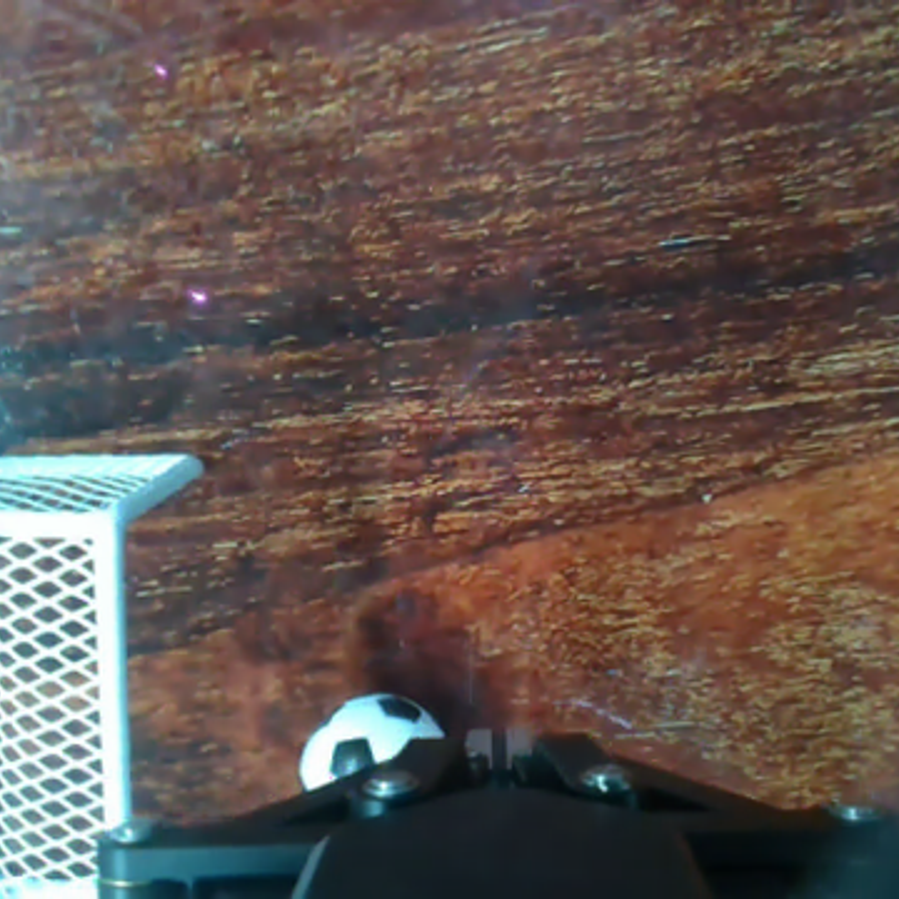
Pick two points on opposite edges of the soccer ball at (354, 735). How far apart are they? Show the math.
Real span ~ 2.9 cm
Endpoints: (303, 756), (421, 709)
Span in the image = sqrt((421 - 303)**2 + (756 - 709)**2) = 127 px
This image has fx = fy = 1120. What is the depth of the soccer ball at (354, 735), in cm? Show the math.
Depth = focal length * real span / span in the image = 1120 * 2.9 / 127 = 25.6 cm
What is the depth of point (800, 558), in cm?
28.0
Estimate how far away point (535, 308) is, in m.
0.27
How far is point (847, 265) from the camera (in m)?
0.27
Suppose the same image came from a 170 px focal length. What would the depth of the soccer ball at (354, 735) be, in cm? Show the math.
Depth = focal length * real span / span in the image = 170 * 2.9 / 127 = 3.9 cm
